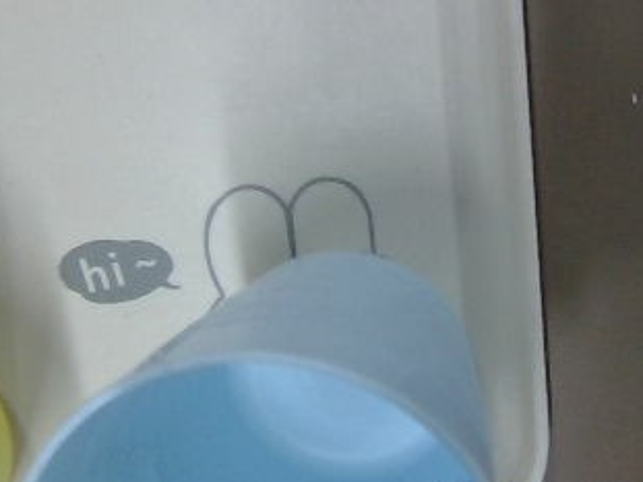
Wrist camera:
- How far is pixel (x=203, y=63) from where the picture was taken?
- 22.8 centimeters.
- How far is pixel (x=168, y=398) from where the picture was taken?
- 19.2 centimeters.
- How far is pixel (x=259, y=452) from where the picture was taken?
- 21.1 centimeters.
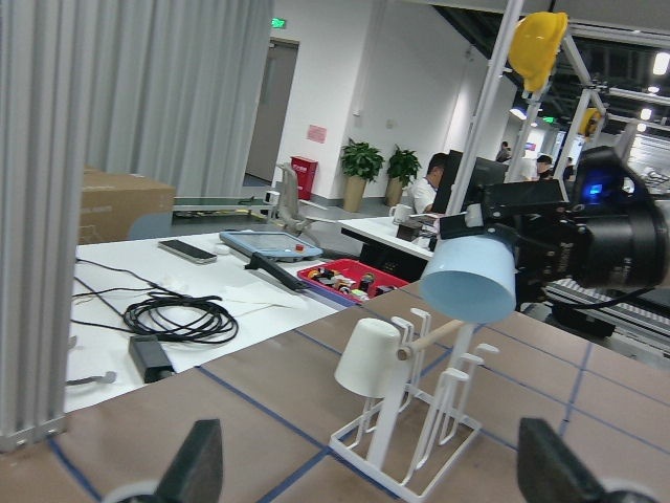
- How far is pixel (x=262, y=287) from where the picture was taken?
- 128.2 centimeters.
- How far is pixel (x=61, y=309) from where the picture was taken?
- 48.0 centimeters.
- How far is pixel (x=565, y=193) from where the picture was taken?
- 41.7 centimeters.
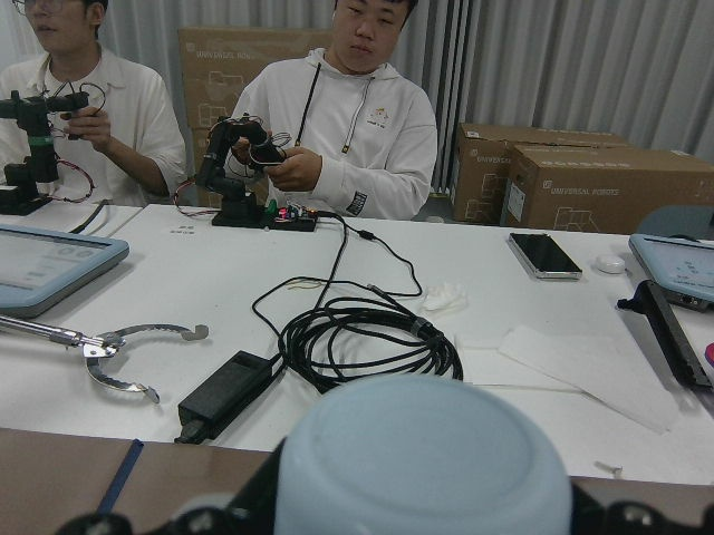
- How far is pixel (x=356, y=370) from where the picture was taken?
- 61.8 centimeters.
- How far is pixel (x=380, y=284) from where the picture was taken?
- 82.0 centimeters.
- How far is pixel (x=557, y=426) from where the picture was taken?
- 56.2 centimeters.
